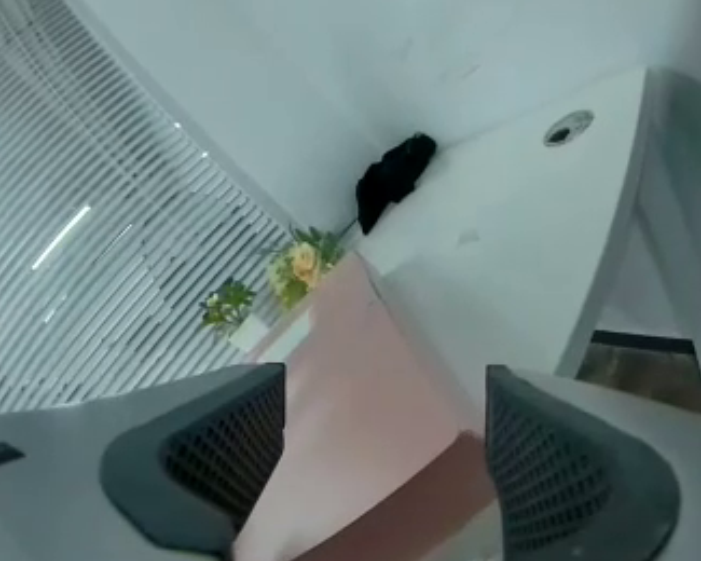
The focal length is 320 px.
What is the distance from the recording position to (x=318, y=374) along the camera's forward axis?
0.257m

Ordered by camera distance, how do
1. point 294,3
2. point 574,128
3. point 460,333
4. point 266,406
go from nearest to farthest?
point 266,406
point 460,333
point 574,128
point 294,3

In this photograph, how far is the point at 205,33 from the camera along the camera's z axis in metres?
0.589

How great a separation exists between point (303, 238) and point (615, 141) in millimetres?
495

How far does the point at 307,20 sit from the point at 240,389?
0.699 metres

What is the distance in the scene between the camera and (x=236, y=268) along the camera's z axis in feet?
2.341

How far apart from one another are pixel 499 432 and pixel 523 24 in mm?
457

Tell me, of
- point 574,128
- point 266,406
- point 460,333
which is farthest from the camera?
point 574,128

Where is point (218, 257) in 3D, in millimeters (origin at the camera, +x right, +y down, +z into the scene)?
(-288, -42, 700)

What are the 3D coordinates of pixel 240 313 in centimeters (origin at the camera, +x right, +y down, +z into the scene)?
(-20.3, 6.5, 60.7)

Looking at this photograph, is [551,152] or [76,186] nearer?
[551,152]

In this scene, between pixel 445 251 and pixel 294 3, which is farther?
pixel 294 3

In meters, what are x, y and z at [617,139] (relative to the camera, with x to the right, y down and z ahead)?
(0.250, -0.120, 0.227)

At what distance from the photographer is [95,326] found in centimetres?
61.1

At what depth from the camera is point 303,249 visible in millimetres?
544

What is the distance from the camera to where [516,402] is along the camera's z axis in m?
0.079

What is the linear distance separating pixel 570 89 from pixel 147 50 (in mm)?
832

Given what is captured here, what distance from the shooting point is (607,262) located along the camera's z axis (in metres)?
0.190

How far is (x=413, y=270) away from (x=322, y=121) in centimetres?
50.2

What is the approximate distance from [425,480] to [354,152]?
0.725 meters

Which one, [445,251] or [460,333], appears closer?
[460,333]

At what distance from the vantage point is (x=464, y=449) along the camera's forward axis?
0.131 metres

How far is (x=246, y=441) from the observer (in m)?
0.083
